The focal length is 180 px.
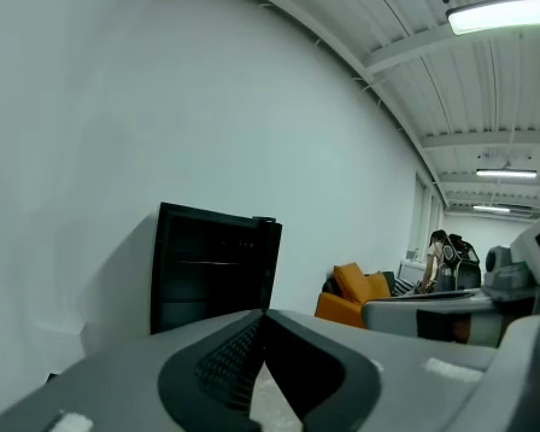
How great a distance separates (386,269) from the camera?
2.267 metres

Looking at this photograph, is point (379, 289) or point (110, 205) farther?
point (379, 289)

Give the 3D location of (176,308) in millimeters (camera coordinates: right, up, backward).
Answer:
(-448, -438, -753)

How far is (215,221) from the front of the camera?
56.9 cm

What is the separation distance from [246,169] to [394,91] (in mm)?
2317

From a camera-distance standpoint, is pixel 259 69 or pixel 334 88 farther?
pixel 334 88

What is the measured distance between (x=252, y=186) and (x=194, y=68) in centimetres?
73.9

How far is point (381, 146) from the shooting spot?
1.974 m

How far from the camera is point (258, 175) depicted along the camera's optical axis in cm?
105.2

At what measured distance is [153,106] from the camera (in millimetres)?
713

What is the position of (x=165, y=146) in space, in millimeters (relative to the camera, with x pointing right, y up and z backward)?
(-490, 331, -767)

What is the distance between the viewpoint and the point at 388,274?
222.5 cm

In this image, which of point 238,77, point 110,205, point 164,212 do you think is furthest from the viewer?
point 238,77

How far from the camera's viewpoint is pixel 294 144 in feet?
3.920

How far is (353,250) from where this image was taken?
1.697 metres

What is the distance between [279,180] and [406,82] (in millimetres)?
2152

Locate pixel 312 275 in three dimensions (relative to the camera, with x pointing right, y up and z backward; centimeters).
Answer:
(33.9, -47.2, -137.2)

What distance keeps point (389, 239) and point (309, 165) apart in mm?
1810

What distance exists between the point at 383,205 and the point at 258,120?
185.1cm

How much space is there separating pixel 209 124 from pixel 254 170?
35.3cm

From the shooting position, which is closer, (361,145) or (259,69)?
(259,69)

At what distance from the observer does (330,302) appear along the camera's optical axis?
1368 millimetres

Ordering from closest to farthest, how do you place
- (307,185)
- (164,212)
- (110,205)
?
(164,212)
(110,205)
(307,185)
